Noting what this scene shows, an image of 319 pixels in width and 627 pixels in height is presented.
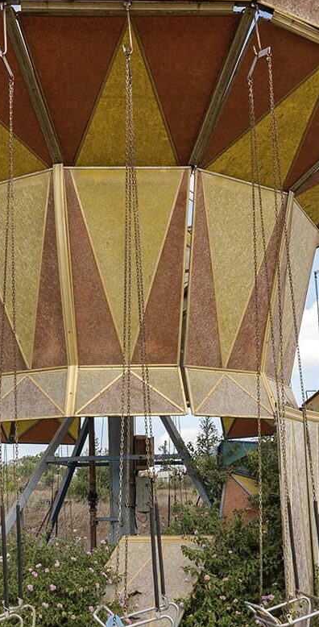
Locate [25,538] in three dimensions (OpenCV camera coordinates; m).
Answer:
(-1.86, 3.12, 9.81)

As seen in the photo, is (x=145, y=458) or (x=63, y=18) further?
(x=145, y=458)

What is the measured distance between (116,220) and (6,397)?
142 inches

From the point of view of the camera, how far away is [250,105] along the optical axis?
34.1 feet

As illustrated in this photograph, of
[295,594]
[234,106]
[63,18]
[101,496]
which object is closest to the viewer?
[295,594]

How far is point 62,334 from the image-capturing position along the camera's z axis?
1245cm

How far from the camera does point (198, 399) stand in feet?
40.2

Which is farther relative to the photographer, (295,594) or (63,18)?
(63,18)

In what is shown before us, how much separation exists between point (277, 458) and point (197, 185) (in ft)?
16.7

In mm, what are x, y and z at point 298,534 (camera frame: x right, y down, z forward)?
(1730, 2752, 8919)

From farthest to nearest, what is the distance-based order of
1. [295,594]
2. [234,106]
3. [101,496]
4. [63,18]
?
[101,496] > [234,106] > [63,18] > [295,594]

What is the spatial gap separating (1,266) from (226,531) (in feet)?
20.7

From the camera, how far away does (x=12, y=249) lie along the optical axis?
12.2m

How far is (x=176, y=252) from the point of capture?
41.3ft

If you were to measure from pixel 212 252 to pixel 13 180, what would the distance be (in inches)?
145

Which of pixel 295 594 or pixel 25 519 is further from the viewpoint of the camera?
pixel 25 519

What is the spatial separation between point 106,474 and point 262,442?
18576 millimetres

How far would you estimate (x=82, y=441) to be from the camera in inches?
609

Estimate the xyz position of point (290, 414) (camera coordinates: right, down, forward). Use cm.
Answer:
(172, 133, 951)

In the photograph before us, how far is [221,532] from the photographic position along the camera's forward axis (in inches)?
374

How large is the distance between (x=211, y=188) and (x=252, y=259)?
4.90 feet

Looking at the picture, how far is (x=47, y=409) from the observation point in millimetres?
11886

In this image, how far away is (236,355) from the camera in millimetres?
13187
